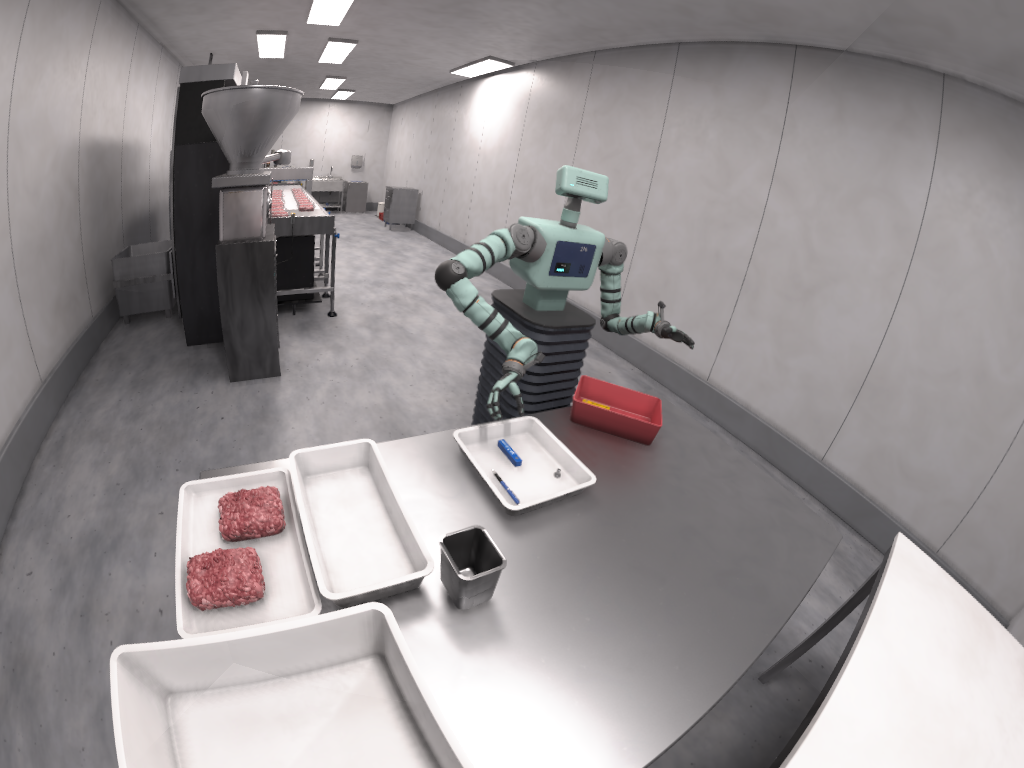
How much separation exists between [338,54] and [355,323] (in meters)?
4.25

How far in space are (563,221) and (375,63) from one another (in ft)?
20.07

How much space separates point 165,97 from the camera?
3188 millimetres

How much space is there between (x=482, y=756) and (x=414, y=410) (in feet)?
7.09

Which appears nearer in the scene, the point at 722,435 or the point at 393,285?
the point at 722,435

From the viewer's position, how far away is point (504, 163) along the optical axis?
5.13 metres

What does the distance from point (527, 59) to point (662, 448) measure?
5275 millimetres

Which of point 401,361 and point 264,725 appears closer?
point 264,725

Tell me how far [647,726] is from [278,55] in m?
7.12

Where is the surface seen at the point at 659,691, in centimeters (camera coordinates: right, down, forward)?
(26.9, 56.0, 57.1)

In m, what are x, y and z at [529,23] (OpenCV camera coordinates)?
(0.171, -3.518, 2.940)

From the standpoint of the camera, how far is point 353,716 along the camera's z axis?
0.46 meters

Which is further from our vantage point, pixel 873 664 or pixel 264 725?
pixel 873 664

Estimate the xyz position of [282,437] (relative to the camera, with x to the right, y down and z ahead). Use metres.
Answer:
(-1.262, 0.294, 2.015)

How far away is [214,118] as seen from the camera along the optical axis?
159.6 cm

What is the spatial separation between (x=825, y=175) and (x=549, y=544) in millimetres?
2901

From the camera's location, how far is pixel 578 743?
480mm

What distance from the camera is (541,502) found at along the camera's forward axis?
920 millimetres

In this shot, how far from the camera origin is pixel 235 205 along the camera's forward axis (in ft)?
6.22

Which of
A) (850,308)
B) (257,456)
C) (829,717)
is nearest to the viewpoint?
(829,717)

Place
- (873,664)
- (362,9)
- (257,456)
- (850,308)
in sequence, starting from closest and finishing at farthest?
(873,664), (257,456), (850,308), (362,9)

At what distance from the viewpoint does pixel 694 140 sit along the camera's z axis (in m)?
2.78

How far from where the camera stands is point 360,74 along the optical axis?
5589mm
